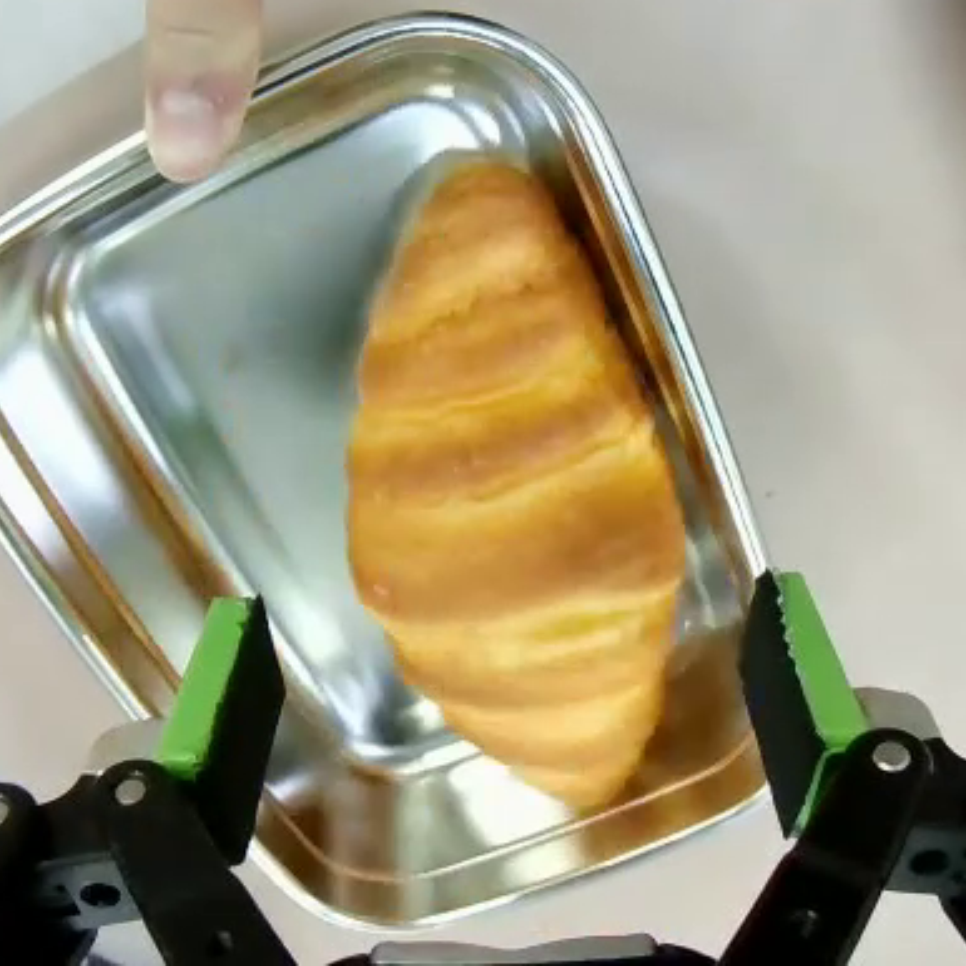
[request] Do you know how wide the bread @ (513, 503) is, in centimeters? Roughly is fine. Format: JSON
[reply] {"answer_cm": 6}
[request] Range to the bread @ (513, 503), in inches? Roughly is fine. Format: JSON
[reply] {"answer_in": 6}
